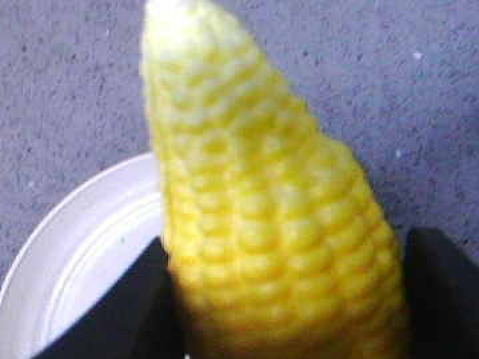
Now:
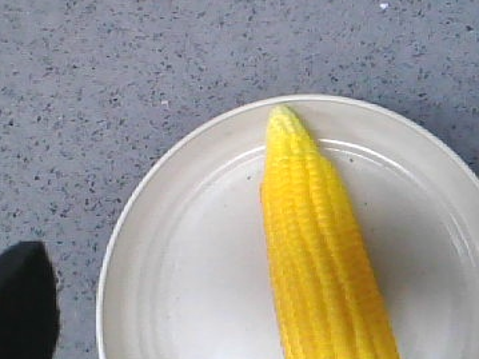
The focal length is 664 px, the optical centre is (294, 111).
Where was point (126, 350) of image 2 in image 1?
out of view
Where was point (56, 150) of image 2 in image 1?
out of view
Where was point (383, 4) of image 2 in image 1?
hidden
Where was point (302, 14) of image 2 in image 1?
hidden
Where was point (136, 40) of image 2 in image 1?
out of view
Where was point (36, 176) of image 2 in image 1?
out of view
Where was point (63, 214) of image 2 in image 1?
out of view
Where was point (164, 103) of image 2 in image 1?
[31, 185]
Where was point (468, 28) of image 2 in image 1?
[307, 53]
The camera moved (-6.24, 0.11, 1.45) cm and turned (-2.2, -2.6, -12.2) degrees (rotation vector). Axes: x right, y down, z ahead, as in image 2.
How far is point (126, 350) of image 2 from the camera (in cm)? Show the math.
In image 1: out of view, so can't triangulate
Depth ≈ 31.1 cm
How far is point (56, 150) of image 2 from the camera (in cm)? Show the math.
In image 1: out of view, so can't triangulate
Depth ≈ 36.6 cm
